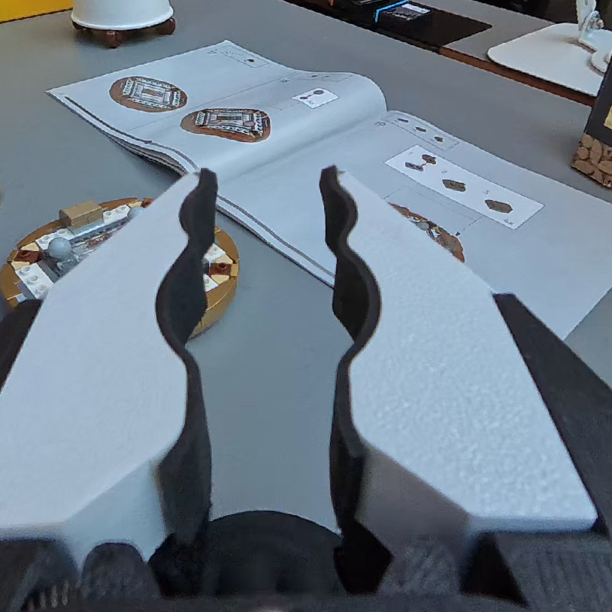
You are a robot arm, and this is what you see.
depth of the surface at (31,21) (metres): 0.55
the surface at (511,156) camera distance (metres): 0.40
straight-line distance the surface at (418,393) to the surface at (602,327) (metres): 0.24
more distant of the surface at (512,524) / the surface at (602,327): surface at (602,327)
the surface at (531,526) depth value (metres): 0.07
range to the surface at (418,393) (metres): 0.08
